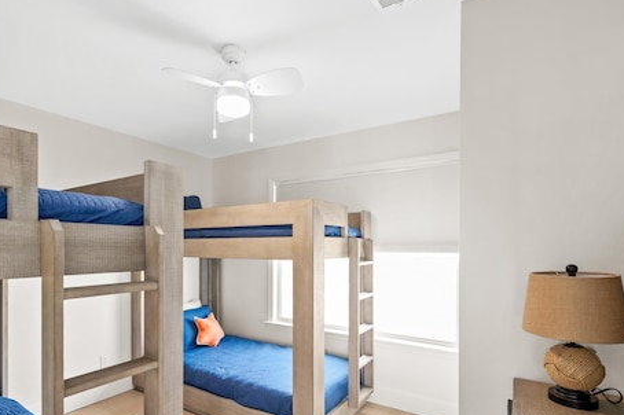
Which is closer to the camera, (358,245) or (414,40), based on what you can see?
(414,40)

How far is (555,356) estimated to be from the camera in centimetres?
136

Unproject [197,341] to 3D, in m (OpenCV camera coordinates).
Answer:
(-1.24, 1.44, 3.48)

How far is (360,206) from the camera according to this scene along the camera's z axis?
11.6 feet

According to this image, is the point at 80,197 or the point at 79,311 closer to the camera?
the point at 80,197

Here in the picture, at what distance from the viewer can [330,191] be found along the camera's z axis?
371 cm

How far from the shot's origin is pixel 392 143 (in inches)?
135

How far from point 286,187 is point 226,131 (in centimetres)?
91

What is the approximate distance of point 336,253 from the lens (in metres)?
2.84

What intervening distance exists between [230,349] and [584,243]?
9.91ft

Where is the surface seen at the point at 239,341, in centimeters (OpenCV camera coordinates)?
(-83, 152, 373)

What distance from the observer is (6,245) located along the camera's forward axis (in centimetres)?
97

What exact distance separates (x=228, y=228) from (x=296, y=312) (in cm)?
87

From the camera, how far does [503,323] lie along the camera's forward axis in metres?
1.62

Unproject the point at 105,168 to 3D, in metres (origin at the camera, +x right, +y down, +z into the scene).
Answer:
(-2.00, -0.37, 3.17)

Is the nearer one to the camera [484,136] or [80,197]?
[80,197]

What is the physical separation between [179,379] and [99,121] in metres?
2.67

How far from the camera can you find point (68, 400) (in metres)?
2.64

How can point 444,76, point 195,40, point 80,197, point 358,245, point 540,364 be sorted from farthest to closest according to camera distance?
point 358,245, point 444,76, point 195,40, point 540,364, point 80,197

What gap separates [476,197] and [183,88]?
81.7 inches

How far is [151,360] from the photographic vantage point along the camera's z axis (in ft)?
4.25

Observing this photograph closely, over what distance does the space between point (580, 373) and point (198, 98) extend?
2.75 meters

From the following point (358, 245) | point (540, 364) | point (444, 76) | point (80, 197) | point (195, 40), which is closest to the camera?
point (80, 197)
